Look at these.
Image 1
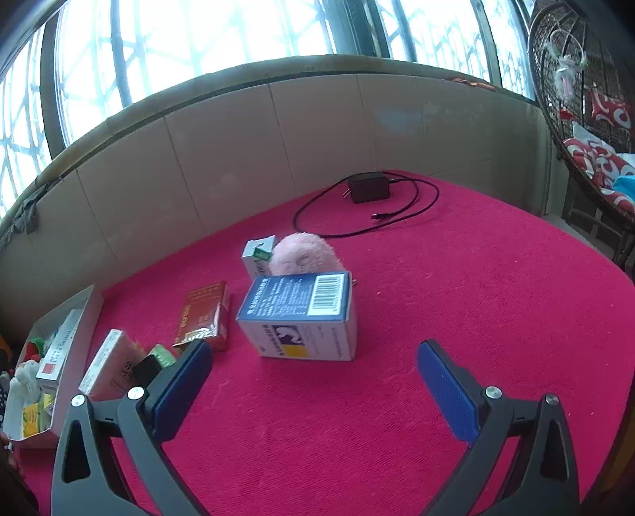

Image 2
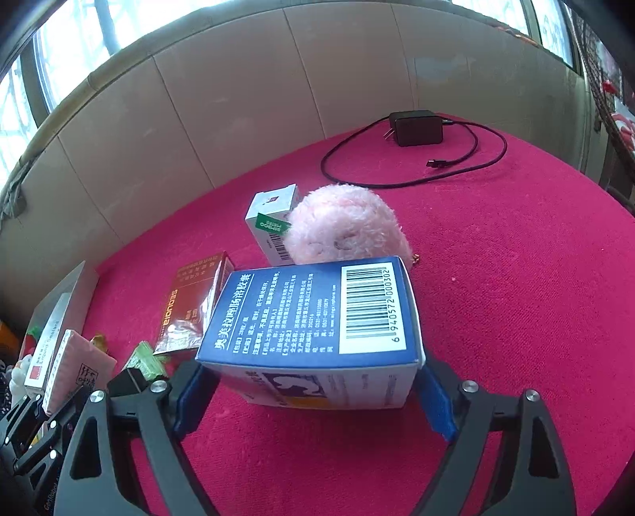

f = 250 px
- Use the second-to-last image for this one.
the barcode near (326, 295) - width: 2.1 cm.
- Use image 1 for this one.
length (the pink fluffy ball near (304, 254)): 5.4 cm.
